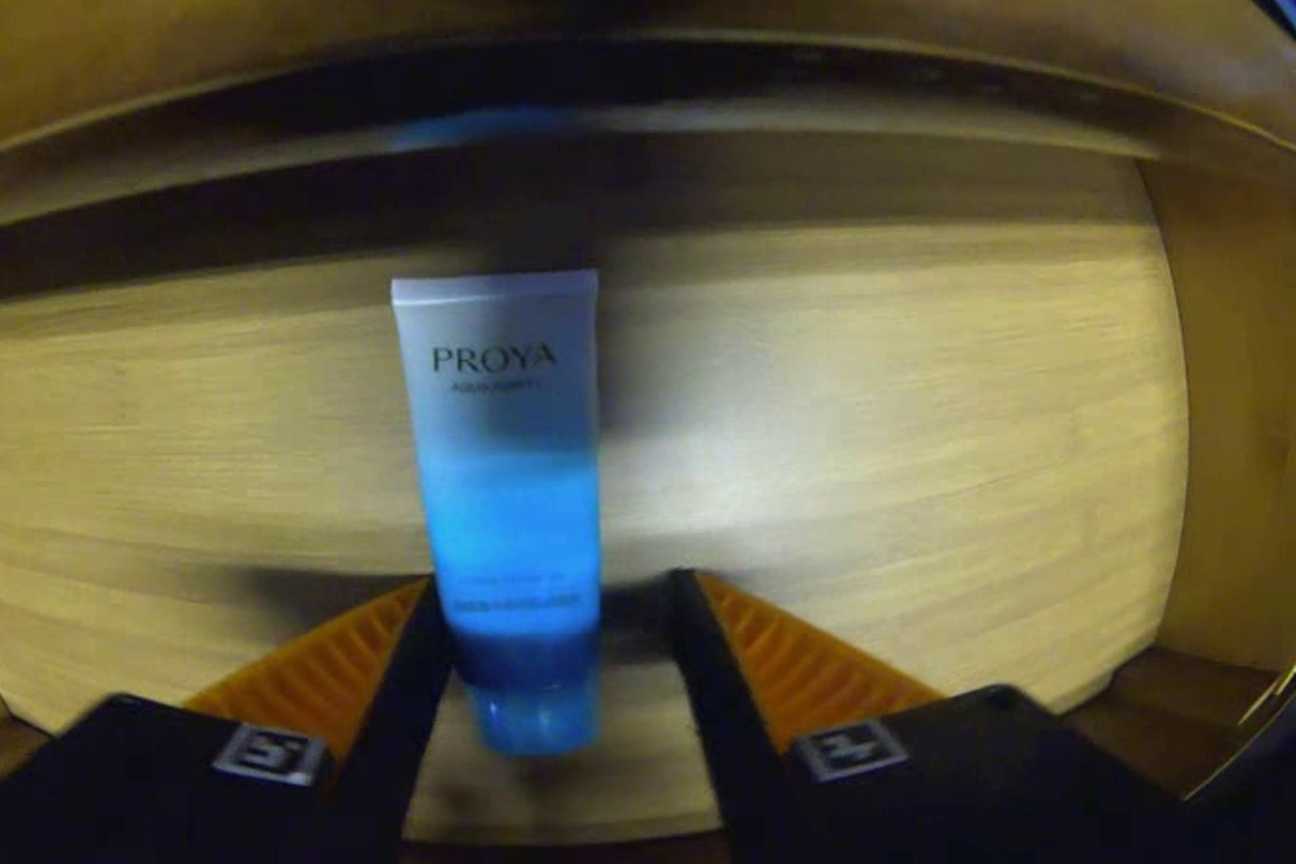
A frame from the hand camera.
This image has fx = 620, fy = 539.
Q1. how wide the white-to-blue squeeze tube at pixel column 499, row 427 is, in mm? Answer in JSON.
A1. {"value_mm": 33}

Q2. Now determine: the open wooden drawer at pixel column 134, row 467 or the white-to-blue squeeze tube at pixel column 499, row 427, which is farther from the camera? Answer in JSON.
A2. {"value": "open wooden drawer"}

